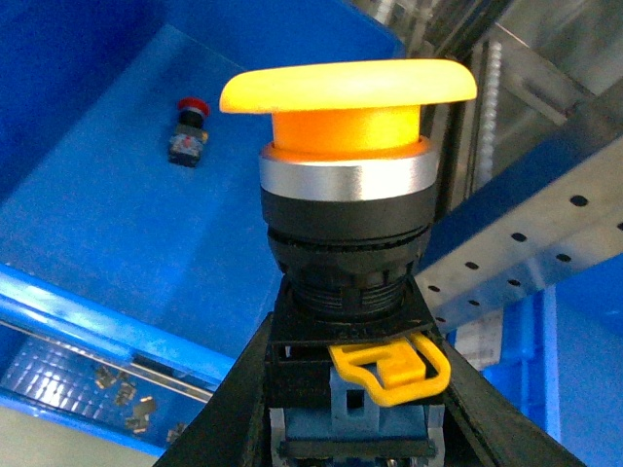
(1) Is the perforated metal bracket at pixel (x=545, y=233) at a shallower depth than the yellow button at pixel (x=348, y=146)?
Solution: no
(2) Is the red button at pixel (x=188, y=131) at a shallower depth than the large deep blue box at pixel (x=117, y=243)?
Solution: no
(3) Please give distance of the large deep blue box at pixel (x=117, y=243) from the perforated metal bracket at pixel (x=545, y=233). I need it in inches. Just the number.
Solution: 15.1
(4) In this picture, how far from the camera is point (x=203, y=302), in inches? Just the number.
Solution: 15.8
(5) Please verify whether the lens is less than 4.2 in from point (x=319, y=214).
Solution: yes
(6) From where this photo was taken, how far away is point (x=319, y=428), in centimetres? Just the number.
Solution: 6.8
